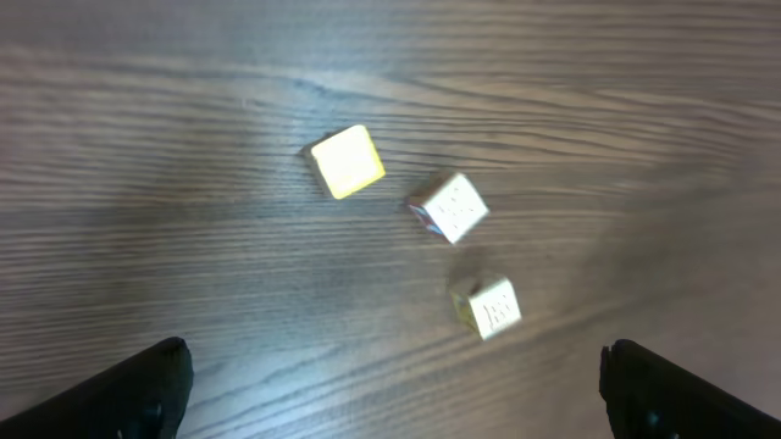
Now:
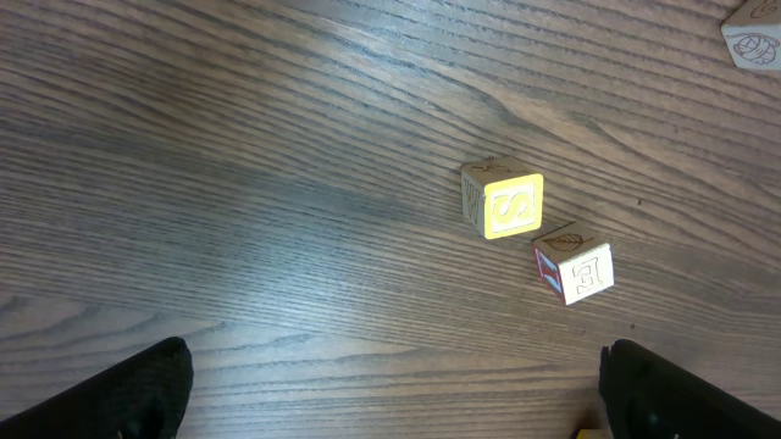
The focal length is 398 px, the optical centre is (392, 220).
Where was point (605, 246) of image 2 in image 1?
[460, 178]
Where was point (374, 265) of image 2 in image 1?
[257, 269]
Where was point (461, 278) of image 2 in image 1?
[352, 257]
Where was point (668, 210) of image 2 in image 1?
[520, 135]
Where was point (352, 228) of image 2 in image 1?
[220, 238]
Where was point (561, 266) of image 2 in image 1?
[427, 206]
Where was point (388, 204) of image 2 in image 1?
[247, 204]
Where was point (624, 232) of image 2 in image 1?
[490, 167]
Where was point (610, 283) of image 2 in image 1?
[484, 212]
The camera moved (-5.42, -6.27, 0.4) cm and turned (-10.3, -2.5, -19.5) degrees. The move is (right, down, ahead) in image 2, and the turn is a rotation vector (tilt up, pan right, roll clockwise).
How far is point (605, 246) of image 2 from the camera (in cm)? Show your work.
In image 1: (460, 178)
Lens distortion: small
Corrected for the turn = (460, 178) rotated by (10.3, 2.5, 19.5) degrees = (503, 134)
Disparity in y = 134 - 246 = -112 px
Pixels from centre = 134 - 220 = -86 px
Depth = (focal length * move down - pixels from centre * move ahead) / disparity = (398 * (-6.27) - (-86) * 0.4) / (-112) = (-2495.46 - (-34.4)) / (-112) = -2461.06 / (-112) = 22.0 cm
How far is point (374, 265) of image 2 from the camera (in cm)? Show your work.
In image 1: (257, 269)
Lens distortion: small
Corrected for the turn = (257, 269) rotated by (10.3, 2.5, 19.5) degrees = (279, 154)
Disparity in y = 154 - 265 = -111 px
Pixels from centre = 154 - 220 = -66 px
Depth = (focal length * move down - pixels from centre * move ahead) / disparity = (398 * (-6.27) - (-66) * 0.4) / (-111) = (-2495.46 - (-26.4)) / (-111) = -2469.06 / (-111) = 22.2 cm
